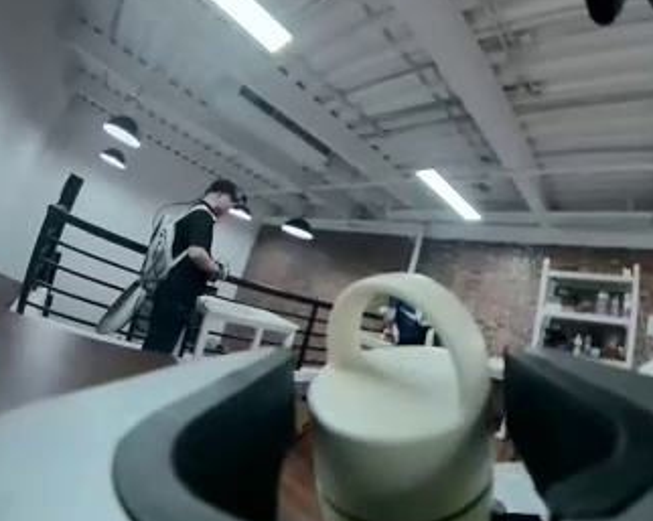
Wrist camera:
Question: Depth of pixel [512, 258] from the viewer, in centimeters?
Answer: 352.6 cm.

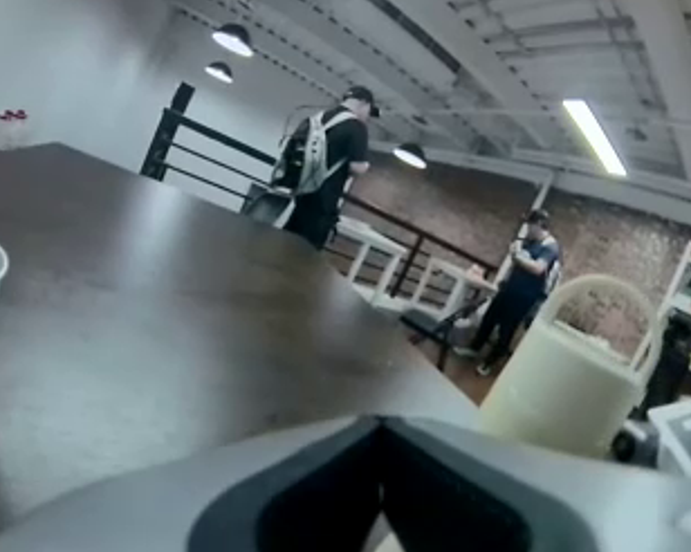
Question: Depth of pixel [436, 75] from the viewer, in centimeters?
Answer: 327.1 cm.

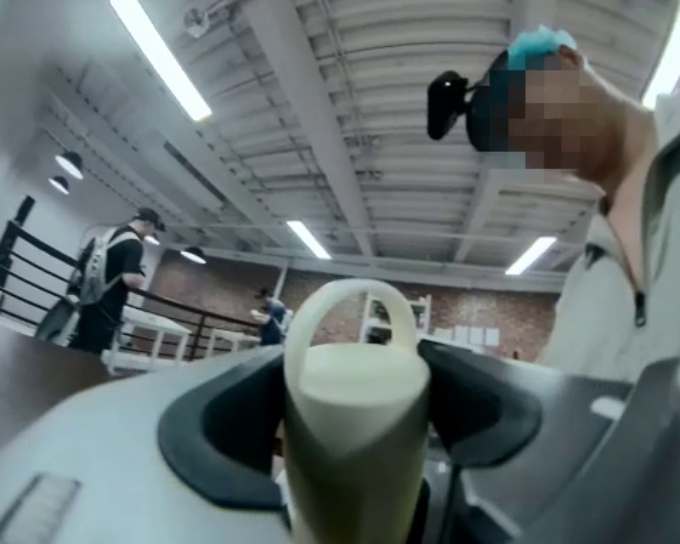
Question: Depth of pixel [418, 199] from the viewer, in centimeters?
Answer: 254.2 cm.

